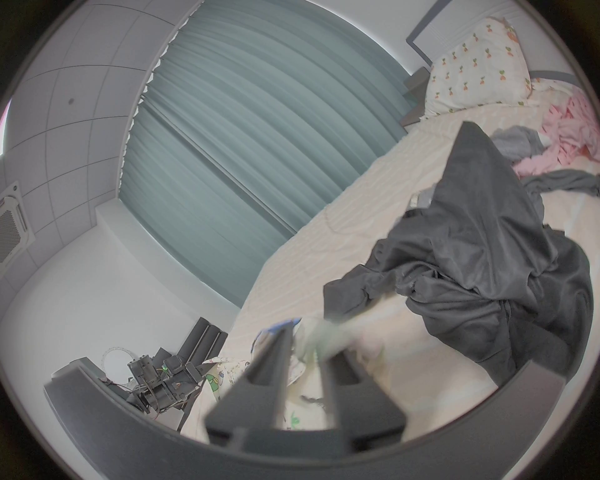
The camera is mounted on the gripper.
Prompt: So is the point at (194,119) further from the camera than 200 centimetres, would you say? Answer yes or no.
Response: No

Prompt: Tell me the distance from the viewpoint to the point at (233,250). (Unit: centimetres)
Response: 178.5 centimetres

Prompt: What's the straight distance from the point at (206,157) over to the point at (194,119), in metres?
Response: 0.408 metres

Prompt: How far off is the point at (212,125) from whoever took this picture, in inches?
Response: 45.1 inches

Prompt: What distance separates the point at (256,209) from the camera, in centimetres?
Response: 148.6 centimetres

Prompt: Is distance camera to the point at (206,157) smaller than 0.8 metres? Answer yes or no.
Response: No

